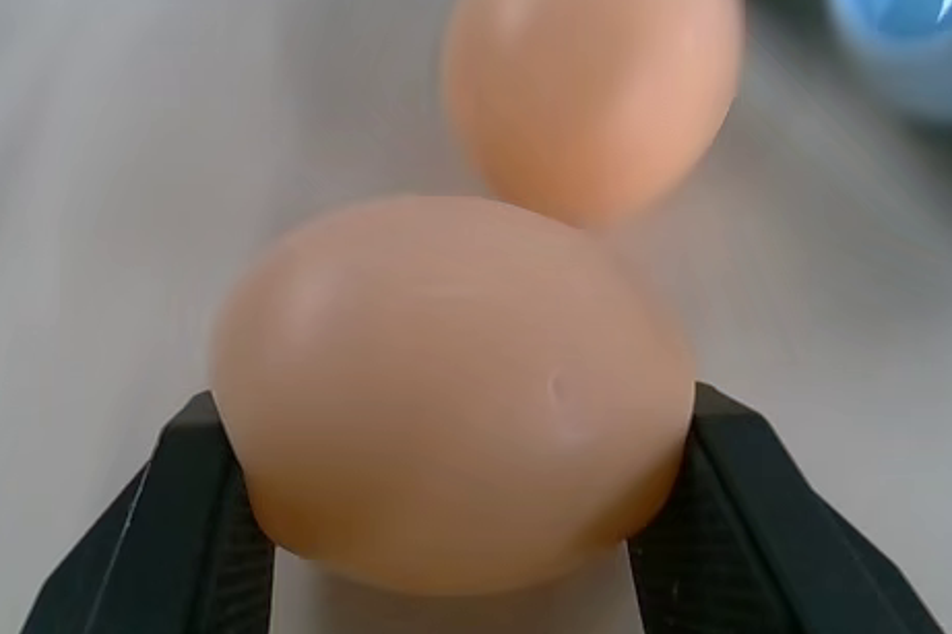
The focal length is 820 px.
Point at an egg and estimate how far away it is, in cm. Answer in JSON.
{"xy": [453, 395], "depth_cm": 7.0}
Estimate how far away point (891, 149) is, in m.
0.120
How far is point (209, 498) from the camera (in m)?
0.067
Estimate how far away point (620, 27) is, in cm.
9.2
